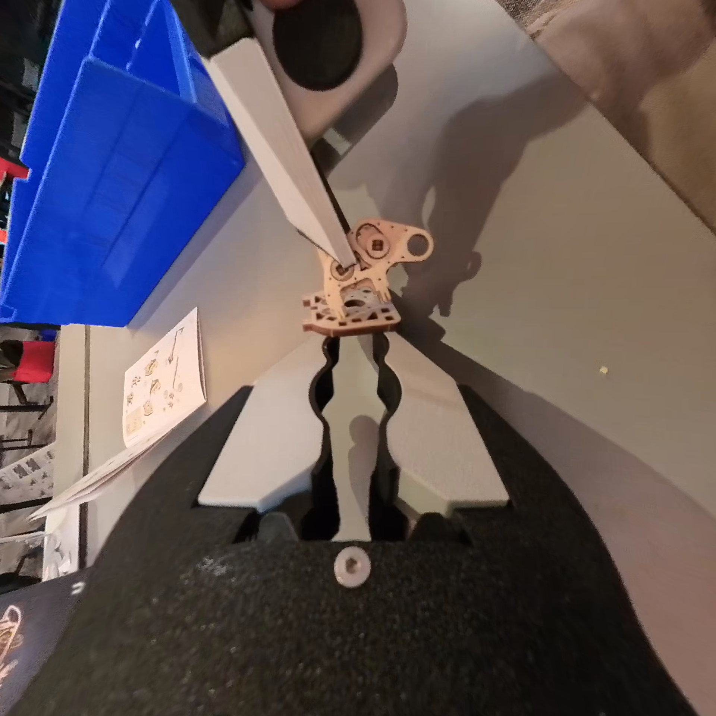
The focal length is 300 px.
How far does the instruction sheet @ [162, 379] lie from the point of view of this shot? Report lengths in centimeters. It's about 28.8cm away.
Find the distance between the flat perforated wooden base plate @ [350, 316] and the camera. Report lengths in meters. Maybe 0.117m.
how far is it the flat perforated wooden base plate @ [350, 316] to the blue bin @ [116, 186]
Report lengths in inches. Just about 9.3in.
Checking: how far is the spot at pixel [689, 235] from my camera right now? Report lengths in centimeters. About 9.2cm from the camera.
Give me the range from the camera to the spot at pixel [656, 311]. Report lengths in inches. The depth is 3.7in.
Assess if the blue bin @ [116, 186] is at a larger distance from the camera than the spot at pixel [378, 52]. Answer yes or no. yes
